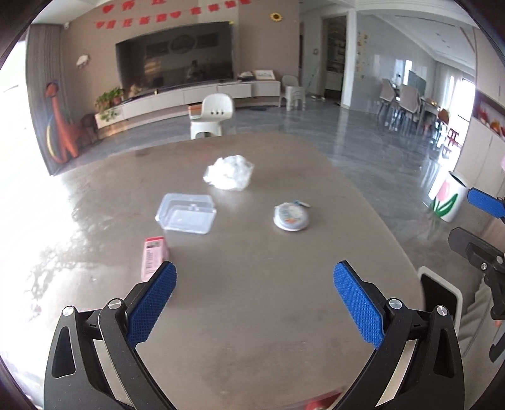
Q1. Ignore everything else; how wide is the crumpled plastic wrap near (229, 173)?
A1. approx. 84 millimetres

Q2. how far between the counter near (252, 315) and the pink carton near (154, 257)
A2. approx. 141 millimetres

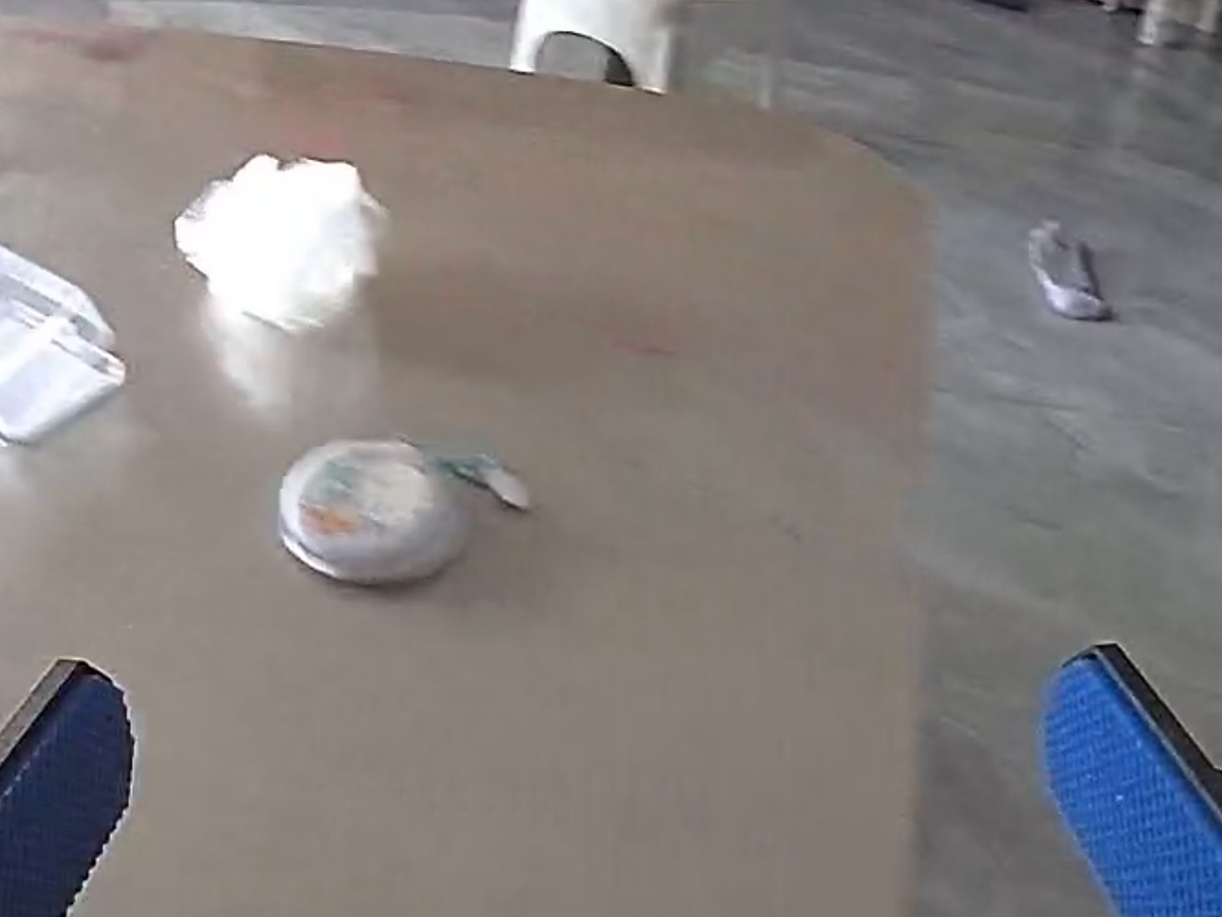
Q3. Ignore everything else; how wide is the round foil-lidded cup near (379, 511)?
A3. approx. 60 millimetres

